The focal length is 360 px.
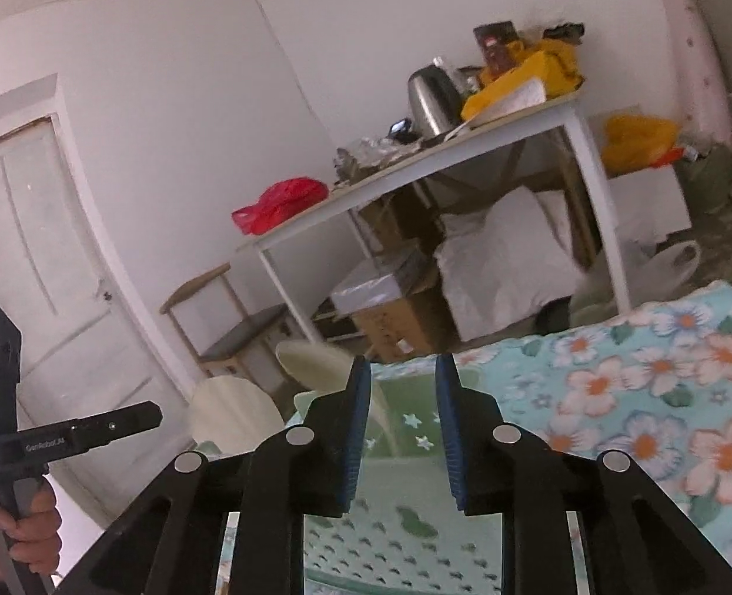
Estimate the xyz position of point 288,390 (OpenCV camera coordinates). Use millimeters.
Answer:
(-385, 458, 1726)

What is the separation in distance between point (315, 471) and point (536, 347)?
33.4cm

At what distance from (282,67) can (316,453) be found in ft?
8.93

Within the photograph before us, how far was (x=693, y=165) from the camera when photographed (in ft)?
3.15

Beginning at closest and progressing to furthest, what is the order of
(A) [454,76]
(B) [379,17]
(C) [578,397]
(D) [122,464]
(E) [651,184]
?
(C) [578,397] → (A) [454,76] → (E) [651,184] → (D) [122,464] → (B) [379,17]

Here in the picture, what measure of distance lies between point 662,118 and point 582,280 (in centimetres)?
106.6

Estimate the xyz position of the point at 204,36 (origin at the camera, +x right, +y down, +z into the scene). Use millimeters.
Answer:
(-1091, -1633, 1698)

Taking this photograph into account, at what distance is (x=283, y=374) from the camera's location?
183.1 centimetres

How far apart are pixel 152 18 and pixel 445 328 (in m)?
2.44

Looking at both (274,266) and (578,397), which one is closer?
(578,397)

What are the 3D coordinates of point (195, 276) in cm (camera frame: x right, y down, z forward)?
(-82.3, -9.3, 160.2)

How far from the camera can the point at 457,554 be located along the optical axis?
123mm

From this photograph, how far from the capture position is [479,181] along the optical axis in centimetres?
170.5

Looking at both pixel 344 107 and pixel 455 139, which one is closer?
pixel 455 139

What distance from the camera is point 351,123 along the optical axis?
2.21 meters

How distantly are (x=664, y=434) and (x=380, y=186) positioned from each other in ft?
2.61

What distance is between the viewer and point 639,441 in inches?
6.96

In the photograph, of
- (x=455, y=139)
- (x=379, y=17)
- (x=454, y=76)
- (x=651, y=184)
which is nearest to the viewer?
(x=455, y=139)

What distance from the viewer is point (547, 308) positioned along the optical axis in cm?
121.9

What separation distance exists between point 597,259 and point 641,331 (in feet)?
3.29

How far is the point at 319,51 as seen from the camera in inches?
80.21

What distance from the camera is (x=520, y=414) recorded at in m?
0.27

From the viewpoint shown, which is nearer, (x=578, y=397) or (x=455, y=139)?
(x=578, y=397)
